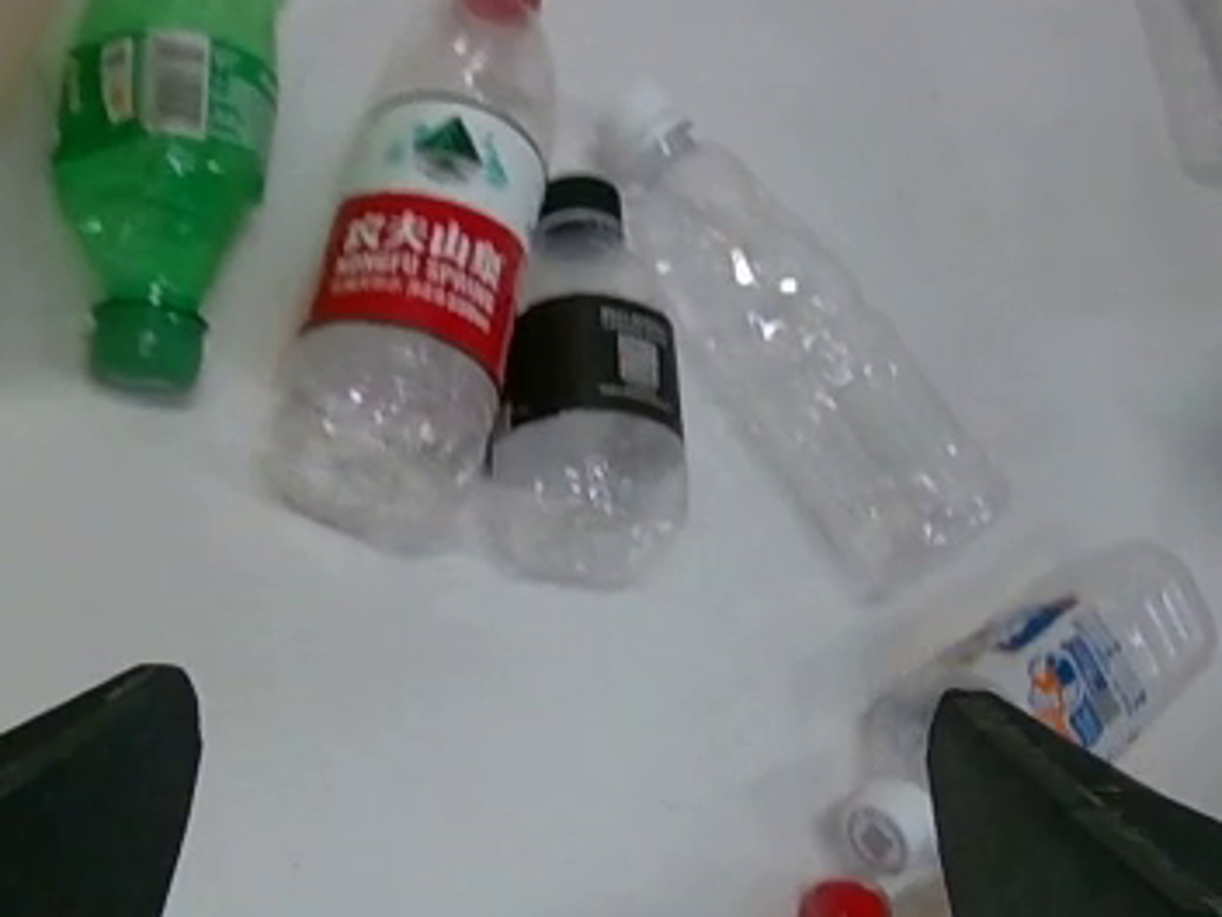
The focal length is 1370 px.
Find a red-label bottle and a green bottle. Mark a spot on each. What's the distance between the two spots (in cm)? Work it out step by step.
Red-label bottle: at (418, 241), depth ≈ 39.5 cm
Green bottle: at (164, 88), depth ≈ 36.9 cm
Gap in the image plane ≈ 7.5 cm
Depth gap = 39.5 - 36.9 = 2.6 cm
Total distance = √(gap in the image plane² + depth gap²) = √(7.5² + 2.6²) = 7.9 cm
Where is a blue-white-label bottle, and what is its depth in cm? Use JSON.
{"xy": [1067, 658], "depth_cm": 48.5}
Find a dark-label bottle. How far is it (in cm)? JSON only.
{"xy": [588, 362], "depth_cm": 41.8}
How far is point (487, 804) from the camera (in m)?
0.415
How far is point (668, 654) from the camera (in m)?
0.470
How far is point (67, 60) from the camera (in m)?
0.384
